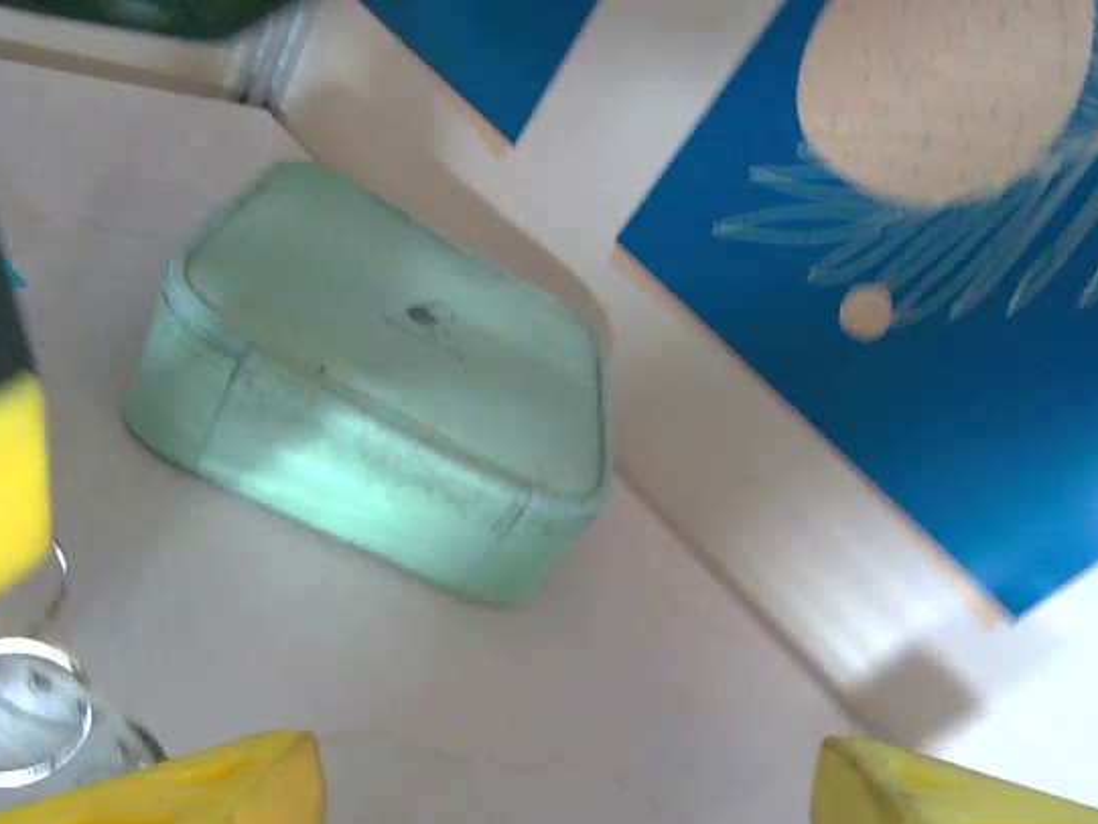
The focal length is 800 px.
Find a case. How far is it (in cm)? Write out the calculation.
Pixel: (346, 366)
Opposite edges: (167, 277), (610, 485)
Size in the image = √((610 - 167)² + (485 - 277)²) = 489 px
Real size ≈ 24.5 cm
Depth = focal length × real size / size in the image = 800 × 24.5 / 489 = 40.1 cm
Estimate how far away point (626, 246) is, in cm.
64.7
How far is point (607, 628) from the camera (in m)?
0.51
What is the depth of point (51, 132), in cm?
54.4
